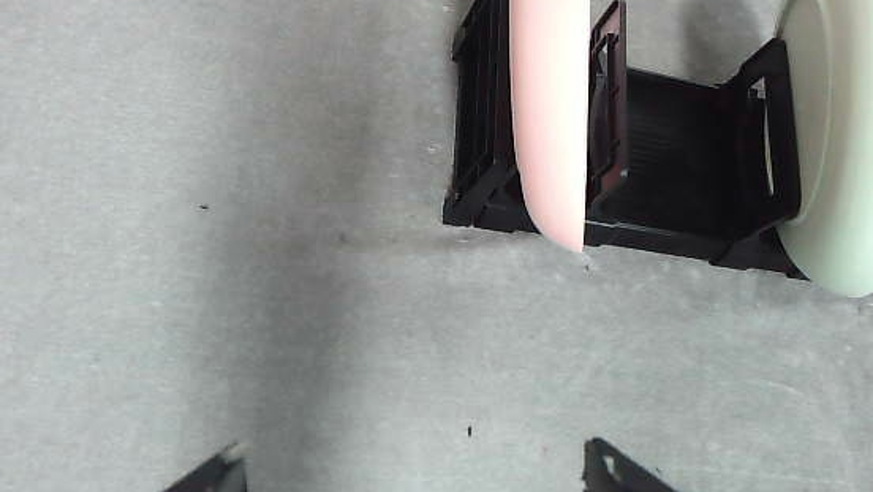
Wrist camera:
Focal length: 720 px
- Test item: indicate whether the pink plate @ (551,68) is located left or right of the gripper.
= right
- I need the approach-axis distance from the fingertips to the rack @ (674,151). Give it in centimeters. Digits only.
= 34.5
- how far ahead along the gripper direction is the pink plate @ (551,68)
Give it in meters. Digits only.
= 0.163
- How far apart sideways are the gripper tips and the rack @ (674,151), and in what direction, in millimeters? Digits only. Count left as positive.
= -159
